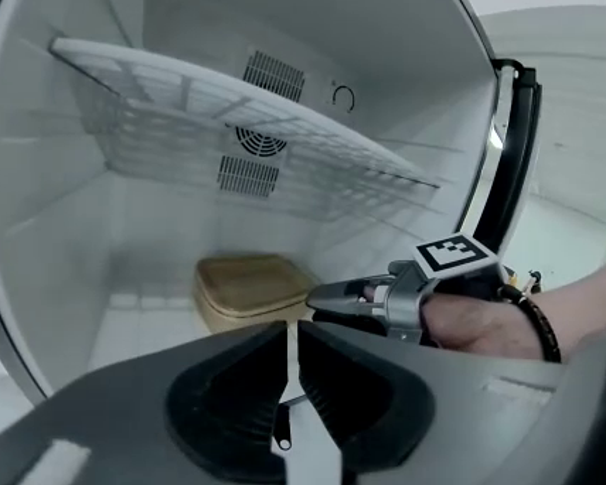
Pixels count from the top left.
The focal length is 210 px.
(1) At what distance from the camera does the tan lidded plastic container appear in mm?
Solution: Roughly 262 mm.
(2) What is the distance between the camera and point (x=446, y=143) in mm?
Solution: Roughly 226 mm from the viewpoint.
